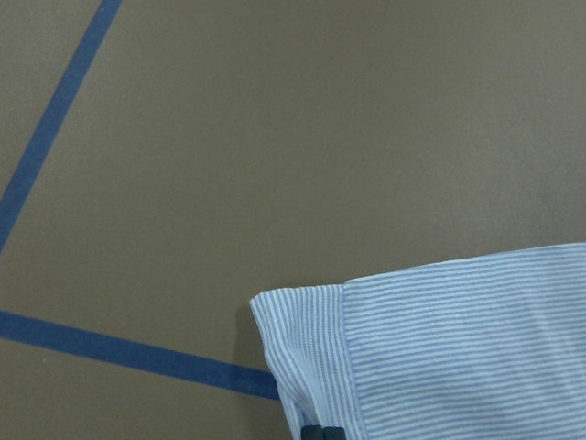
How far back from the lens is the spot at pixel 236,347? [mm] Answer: 179 millimeters
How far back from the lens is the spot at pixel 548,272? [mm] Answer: 208 millimeters
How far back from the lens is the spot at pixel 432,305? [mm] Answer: 193 millimeters
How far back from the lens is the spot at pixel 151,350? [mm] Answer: 174 millimeters
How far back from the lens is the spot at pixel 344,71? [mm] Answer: 236 millimeters
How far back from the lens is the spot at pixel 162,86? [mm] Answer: 217 millimeters
